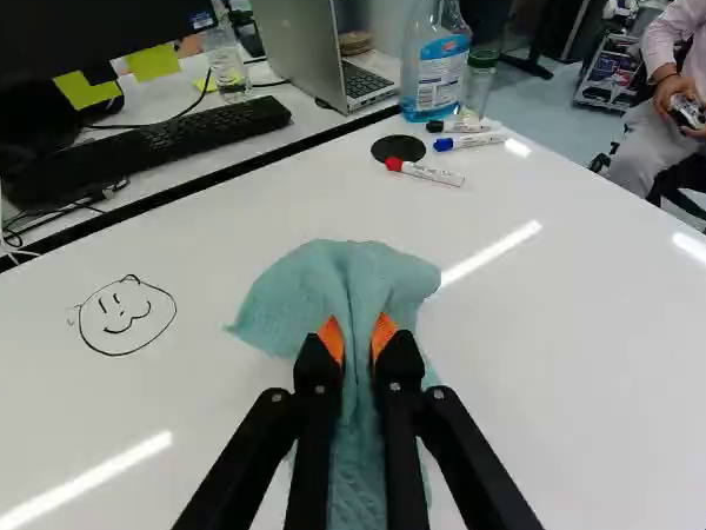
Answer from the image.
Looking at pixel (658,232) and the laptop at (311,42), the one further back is the laptop at (311,42).
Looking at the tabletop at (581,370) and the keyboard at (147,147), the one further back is the keyboard.
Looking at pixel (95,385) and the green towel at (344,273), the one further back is pixel (95,385).
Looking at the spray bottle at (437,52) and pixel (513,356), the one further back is the spray bottle at (437,52).
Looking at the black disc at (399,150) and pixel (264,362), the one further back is the black disc at (399,150).
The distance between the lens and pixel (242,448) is 10.0 cm.
